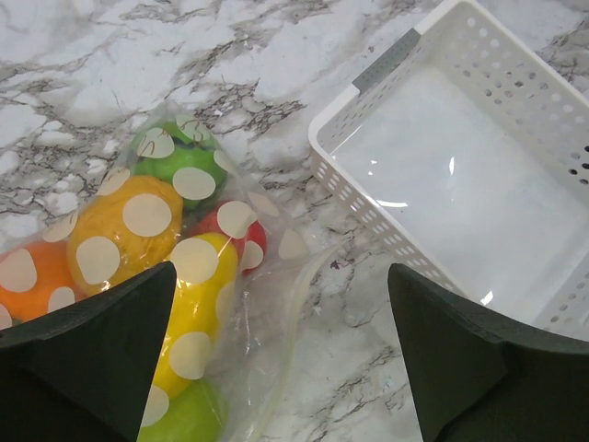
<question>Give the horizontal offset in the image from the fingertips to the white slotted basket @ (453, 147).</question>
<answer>17.4 centimeters right.</answer>
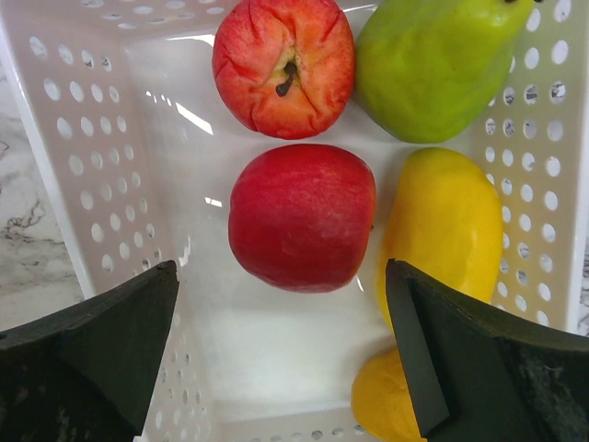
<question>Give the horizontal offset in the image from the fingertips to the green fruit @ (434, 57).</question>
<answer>5.7 centimeters right.</answer>
